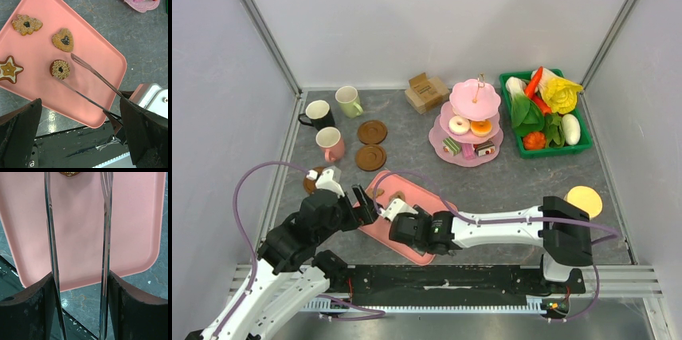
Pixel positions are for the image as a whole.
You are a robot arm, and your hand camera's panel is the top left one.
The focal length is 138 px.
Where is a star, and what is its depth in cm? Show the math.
Pixel: (7, 68)
Opposite edges: (6, 58), (10, 82)
Size in pixels = √((10 - 6)² + (82 - 58)²) = 24 px
Real size ≈ 4.5 cm
Depth = focal length × real size / size in pixels = 138 × 4.5 / 24 = 25.9 cm
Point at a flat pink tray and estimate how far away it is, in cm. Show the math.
Pixel: (87, 42)
Opposite edges: (1, 30), (120, 83)
Size in pixels = √((120 - 1)² + (83 - 30)²) = 130 px
Real size ≈ 31.2 cm
Depth = focal length × real size / size in pixels = 138 × 31.2 / 130 = 33.1 cm
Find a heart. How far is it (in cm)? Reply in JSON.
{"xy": [63, 39], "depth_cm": 30.0}
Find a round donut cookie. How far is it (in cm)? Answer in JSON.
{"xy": [60, 68], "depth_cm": 29.5}
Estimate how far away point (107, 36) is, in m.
0.38
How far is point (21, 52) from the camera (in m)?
0.27
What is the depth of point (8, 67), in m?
0.24
